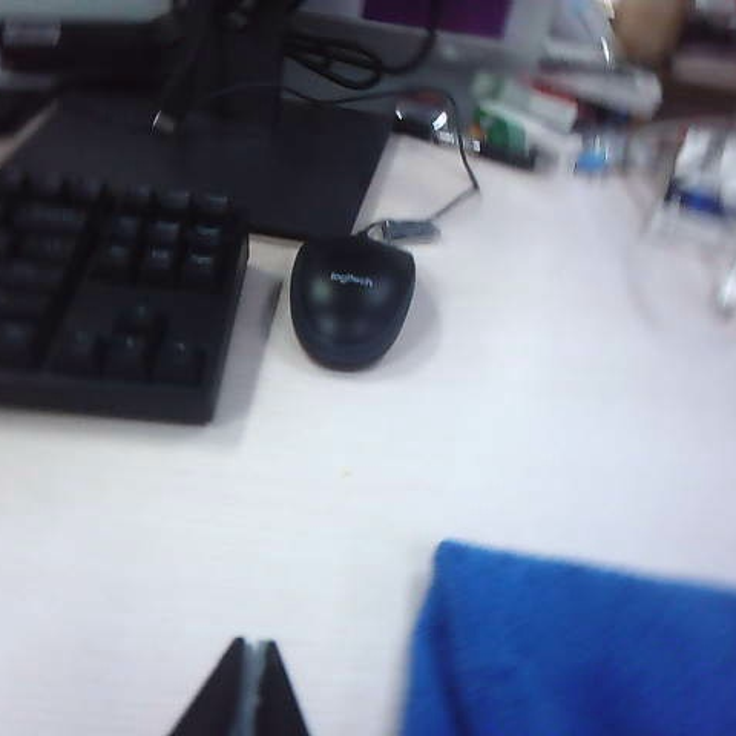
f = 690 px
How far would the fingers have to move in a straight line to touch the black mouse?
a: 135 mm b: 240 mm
b
